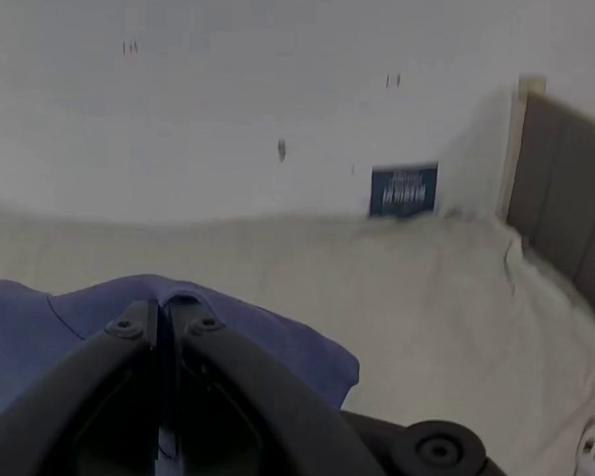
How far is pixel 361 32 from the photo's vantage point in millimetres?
744

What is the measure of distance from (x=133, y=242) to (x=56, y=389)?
85.0 cm

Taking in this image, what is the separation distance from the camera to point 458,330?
23.59 inches

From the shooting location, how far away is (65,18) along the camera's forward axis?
0.65 m

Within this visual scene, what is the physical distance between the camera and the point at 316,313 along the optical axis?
2.165ft

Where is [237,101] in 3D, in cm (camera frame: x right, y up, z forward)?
(-12.9, 30.5, 80.4)

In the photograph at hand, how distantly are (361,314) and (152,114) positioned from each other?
2.067ft

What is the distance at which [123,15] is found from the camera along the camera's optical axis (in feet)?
2.19

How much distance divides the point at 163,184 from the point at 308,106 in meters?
0.41

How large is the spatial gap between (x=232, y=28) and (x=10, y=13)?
23.10 inches

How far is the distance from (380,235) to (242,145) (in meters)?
0.38

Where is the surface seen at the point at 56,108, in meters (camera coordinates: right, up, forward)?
(-0.600, 0.314, 0.771)

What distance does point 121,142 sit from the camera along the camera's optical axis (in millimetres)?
836

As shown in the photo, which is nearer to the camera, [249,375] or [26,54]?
[249,375]

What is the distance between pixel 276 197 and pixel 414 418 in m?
0.61

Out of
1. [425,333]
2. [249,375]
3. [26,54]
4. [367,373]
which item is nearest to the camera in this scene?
[249,375]

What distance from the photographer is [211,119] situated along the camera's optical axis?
0.82m

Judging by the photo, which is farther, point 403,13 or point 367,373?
point 403,13

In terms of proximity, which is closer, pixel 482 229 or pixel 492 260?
pixel 492 260

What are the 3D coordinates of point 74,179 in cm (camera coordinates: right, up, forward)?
(-59.4, 14.1, 88.3)

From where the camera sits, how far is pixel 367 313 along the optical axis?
0.65m

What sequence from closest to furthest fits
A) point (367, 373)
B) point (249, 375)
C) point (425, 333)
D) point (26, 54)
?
point (249, 375), point (367, 373), point (425, 333), point (26, 54)

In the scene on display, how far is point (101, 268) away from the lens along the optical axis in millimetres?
745
